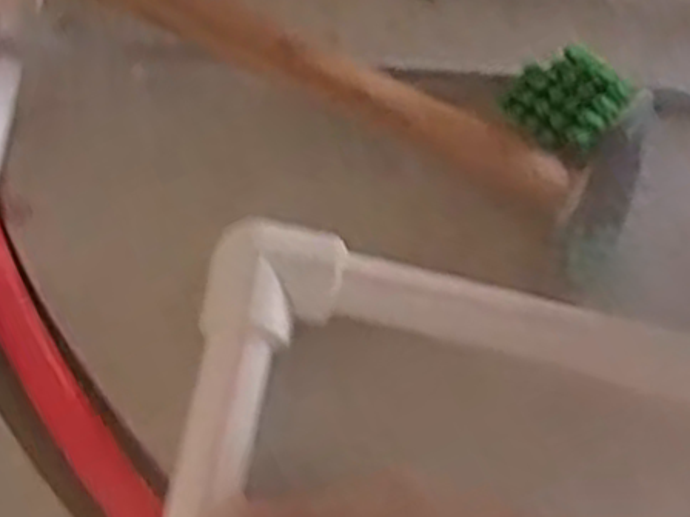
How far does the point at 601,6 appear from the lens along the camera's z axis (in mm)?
518

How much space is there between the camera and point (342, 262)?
434 mm

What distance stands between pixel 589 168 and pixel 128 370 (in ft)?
0.692

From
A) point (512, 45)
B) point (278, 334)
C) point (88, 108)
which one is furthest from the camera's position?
point (512, 45)

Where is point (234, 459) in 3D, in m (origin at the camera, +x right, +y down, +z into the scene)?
(-0.042, 0.076, 0.405)

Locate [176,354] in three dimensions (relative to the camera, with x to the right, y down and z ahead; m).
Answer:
(-0.073, 0.041, 0.458)

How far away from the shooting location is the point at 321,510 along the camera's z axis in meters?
0.386

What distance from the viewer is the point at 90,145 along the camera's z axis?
469mm

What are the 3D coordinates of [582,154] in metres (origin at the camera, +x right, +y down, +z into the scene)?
(0.097, -0.044, 0.473)

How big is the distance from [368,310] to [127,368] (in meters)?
0.106

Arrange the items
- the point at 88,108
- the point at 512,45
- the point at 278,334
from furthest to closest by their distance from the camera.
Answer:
1. the point at 512,45
2. the point at 88,108
3. the point at 278,334

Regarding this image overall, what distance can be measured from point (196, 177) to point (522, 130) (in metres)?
0.142

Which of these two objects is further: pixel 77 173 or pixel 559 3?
pixel 559 3

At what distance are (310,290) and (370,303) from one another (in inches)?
0.99

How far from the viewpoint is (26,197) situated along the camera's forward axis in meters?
0.456

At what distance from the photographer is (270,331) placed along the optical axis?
0.421m

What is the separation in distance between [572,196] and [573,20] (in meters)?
0.097

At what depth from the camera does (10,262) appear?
0.447 m

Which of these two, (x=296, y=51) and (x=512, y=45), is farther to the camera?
(x=512, y=45)

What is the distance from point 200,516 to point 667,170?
0.262 metres

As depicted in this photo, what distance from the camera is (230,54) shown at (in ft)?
1.500

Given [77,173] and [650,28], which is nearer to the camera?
[77,173]

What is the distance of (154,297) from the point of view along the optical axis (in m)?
0.463
